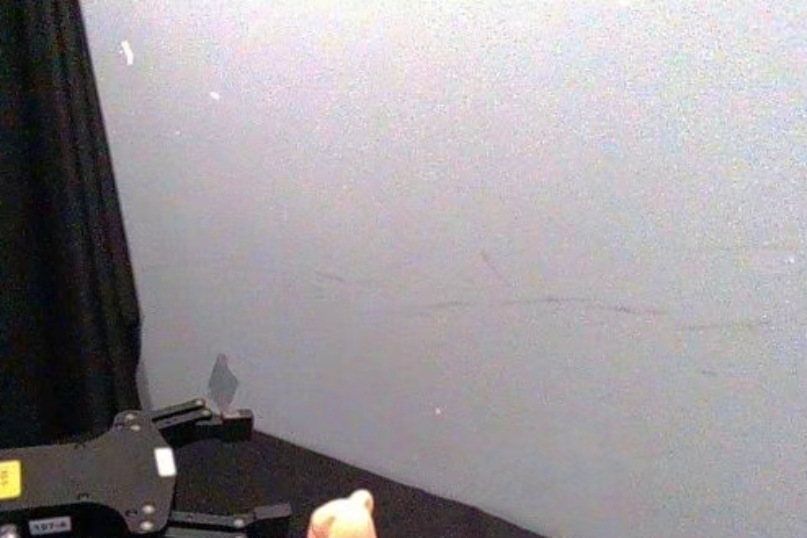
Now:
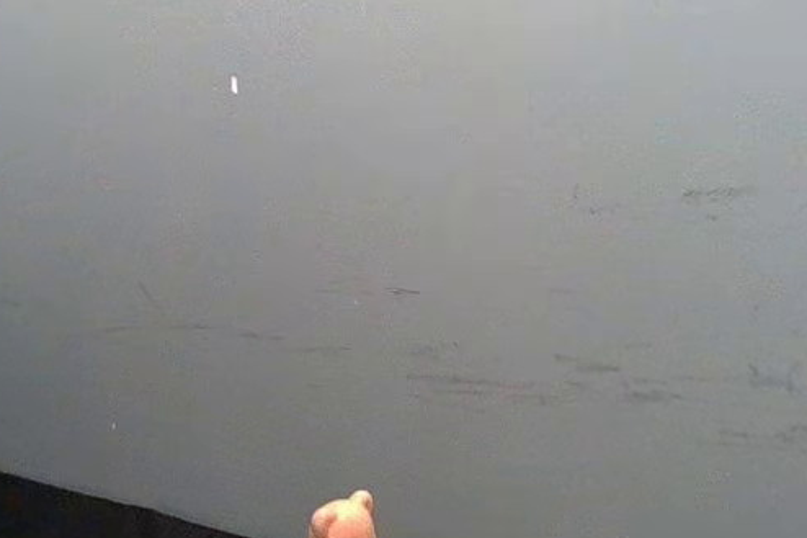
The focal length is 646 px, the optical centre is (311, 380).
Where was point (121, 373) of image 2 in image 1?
[452, 354]
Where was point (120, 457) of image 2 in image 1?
[443, 446]
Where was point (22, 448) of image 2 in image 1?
[339, 430]
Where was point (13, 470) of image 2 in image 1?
[329, 451]
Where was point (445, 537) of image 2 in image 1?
out of view
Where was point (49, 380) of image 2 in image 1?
[373, 360]
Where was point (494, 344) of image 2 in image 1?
out of view
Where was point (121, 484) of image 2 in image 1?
[442, 476]
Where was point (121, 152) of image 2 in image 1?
[471, 105]
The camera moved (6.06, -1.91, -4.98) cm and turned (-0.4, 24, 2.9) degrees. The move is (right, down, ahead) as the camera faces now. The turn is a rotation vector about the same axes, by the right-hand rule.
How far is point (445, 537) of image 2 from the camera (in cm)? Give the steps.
In image 1: out of view, so can't triangulate
Estimated depth: about 48.3 cm
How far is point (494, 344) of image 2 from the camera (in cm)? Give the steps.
In image 1: out of view, so can't triangulate
Estimated depth: about 43.0 cm
